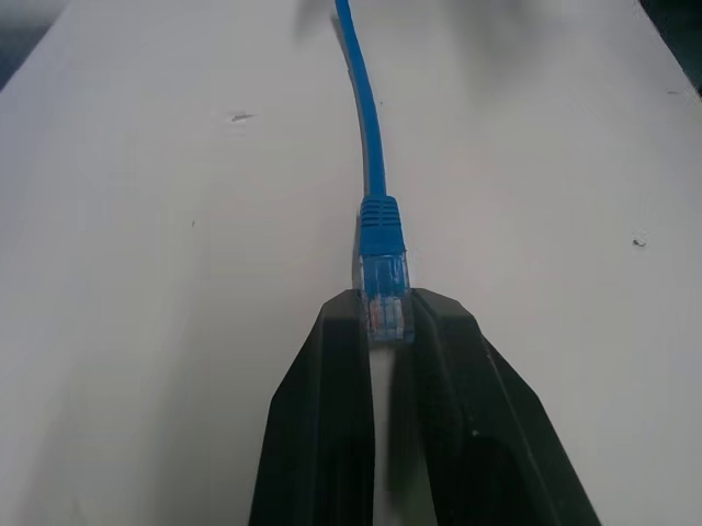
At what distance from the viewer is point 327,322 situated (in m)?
0.078

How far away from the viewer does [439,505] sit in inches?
2.82

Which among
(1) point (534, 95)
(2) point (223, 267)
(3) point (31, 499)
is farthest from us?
(1) point (534, 95)

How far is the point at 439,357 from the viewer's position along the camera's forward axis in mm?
70

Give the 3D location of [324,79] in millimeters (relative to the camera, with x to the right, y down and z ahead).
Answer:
(-9, -66, 152)

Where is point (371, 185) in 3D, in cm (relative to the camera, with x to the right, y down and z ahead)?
(0.6, -2.2, 12.1)

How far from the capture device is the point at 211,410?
0.298 feet

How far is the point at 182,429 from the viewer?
0.089 m

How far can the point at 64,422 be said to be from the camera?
88mm

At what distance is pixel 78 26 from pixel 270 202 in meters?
0.125

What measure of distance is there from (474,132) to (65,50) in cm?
15.3

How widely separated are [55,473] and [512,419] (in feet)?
0.282

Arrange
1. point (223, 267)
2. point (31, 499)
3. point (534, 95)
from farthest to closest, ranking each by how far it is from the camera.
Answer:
point (534, 95), point (223, 267), point (31, 499)

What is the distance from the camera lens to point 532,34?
0.572 ft

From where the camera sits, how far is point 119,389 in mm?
93

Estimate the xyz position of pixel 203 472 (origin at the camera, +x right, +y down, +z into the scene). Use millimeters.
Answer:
(-29, 41, 85)

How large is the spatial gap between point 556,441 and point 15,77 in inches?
7.64

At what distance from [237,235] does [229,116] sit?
0.162 feet

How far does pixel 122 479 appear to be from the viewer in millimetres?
83

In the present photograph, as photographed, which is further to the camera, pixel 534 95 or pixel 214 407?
pixel 534 95

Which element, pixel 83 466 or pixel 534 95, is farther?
pixel 534 95

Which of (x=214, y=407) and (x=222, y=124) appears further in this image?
(x=222, y=124)

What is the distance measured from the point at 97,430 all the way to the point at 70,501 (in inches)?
0.51
